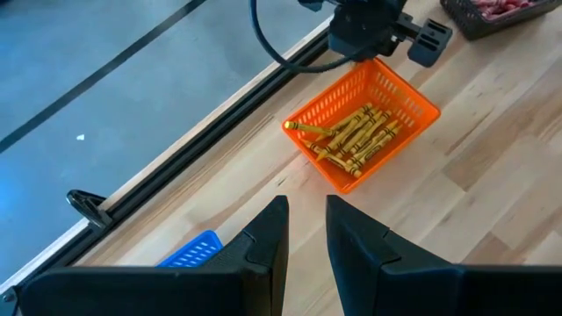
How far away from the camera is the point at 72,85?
5.318 feet

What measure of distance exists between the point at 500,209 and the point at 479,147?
0.079 metres

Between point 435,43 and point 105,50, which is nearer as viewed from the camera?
point 435,43

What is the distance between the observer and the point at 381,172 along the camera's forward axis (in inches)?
14.33

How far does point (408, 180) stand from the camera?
0.356 meters

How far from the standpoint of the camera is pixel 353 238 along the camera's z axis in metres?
0.073

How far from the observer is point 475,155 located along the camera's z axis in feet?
1.171

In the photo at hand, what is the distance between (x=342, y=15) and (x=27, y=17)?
2469mm

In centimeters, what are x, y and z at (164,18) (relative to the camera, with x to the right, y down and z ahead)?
(-72.0, -86.2, 171.6)

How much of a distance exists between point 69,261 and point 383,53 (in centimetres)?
47.8

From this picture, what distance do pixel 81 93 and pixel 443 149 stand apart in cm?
185.9

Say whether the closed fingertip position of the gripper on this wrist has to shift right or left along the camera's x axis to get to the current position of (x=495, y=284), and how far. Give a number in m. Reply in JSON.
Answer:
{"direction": "right", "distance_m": 0.017}

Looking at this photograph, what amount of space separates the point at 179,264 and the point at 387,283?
0.309m

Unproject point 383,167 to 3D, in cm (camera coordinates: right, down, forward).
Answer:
(12.9, 0.9, 36.6)

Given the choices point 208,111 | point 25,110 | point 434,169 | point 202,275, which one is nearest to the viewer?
point 202,275

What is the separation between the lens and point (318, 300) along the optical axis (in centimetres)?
32.2

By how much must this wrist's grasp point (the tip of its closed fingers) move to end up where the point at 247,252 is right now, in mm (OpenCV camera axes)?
(-18, 1, -46)

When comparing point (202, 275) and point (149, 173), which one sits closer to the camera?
point (202, 275)

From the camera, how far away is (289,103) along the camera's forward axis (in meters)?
0.415

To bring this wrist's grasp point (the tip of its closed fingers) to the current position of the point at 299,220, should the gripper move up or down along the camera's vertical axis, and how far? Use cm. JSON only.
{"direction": "down", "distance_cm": 5.6}

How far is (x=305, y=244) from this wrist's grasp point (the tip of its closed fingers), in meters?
0.250

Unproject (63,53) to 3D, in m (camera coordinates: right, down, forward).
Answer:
(-1.339, -0.656, 1.716)

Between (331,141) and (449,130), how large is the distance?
157 millimetres

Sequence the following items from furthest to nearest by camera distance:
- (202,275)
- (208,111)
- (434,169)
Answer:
(208,111), (434,169), (202,275)

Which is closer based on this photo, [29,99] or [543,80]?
[543,80]

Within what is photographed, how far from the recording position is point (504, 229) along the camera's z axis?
0.324m

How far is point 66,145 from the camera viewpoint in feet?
4.853
